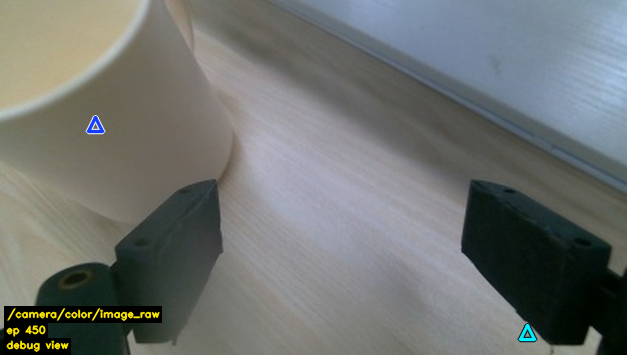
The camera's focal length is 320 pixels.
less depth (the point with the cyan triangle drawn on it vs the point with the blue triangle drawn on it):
the point with the blue triangle drawn on it
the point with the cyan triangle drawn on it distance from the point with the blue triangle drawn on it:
17.7 centimeters
